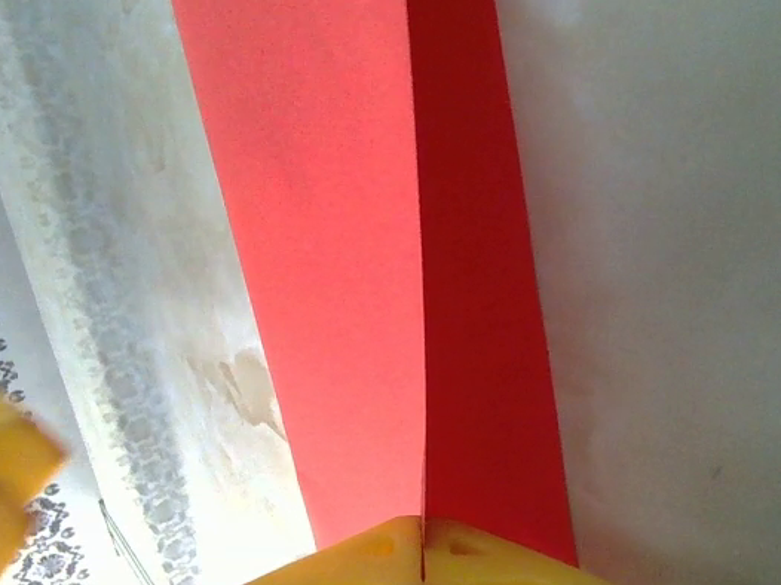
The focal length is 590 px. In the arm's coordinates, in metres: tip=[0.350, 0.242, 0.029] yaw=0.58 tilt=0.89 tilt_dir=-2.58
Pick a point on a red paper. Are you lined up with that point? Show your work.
Red paper: at (351, 89)
Where the gripper would land if lowered straight down: (495, 499)
Error right in the image ≈ -0.033 m
Error up in the image ≈ 0.066 m
Image right, in the arm's axes = (cos(yaw), sin(yaw)) = (cos(0.58), sin(0.58)) = (0.836, 0.548)
Image up, in the arm's axes = (-sin(yaw), cos(yaw)) = (-0.548, 0.836)
Move = error right × image right + error up × image up = -0.033 × (0.836, 0.548) + 0.066 × (-0.548, 0.836) = (-0.064, 0.037) m
Target = tip + move = (0.350, 0.242) + (-0.064, 0.037) = (0.286, 0.279) m
Distance to move = √((-0.064)² + 0.037²) = 0.074 m
Lined up (within 0.02 m)? 0.074 ≥ 0.02, so no
